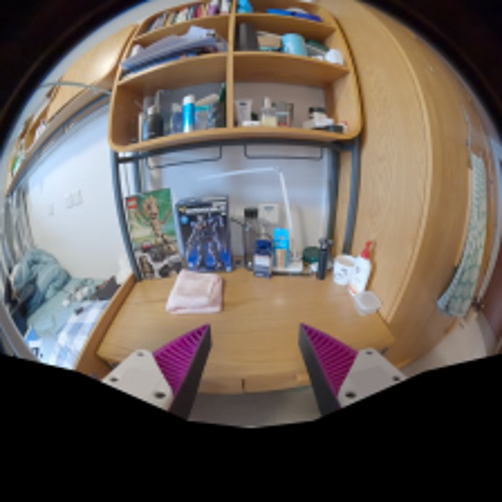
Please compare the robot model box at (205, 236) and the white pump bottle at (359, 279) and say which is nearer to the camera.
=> Comparing the robot model box at (205, 236) with the white pump bottle at (359, 279), the nearer to the camera is the white pump bottle.
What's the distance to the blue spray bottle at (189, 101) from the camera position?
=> From the look of it, the blue spray bottle at (189, 101) is 45.7 centimeters from the camera.
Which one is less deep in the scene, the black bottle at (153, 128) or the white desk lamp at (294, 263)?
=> Looking at the black bottle at (153, 128) and the white desk lamp at (294, 263), what sits nearer the lens is the black bottle.
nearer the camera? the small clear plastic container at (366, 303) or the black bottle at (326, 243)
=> The nearer to the camera, of the small clear plastic container at (366, 303) and the black bottle at (326, 243), is the small clear plastic container.
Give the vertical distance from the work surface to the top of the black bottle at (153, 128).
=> Measured up from the work surface, the highest point of the black bottle at (153, 128) is at 66.6 centimeters.
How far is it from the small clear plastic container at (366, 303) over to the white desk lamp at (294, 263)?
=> The estimated distance from the white desk lamp at (294, 263) to the small clear plastic container at (366, 303) is 36.1 centimeters.
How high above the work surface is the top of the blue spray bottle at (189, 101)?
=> The top of the blue spray bottle at (189, 101) is 67.9 centimeters above the work surface.
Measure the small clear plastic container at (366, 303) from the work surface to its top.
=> In this pose, the height of the small clear plastic container at (366, 303) is 4.3 centimeters.
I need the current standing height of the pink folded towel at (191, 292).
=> As it sits, the pink folded towel at (191, 292) is 4.7 centimeters tall.
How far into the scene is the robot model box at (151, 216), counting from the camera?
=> Along the camera's viewing axis, the robot model box at (151, 216) is 69.3 centimeters out.
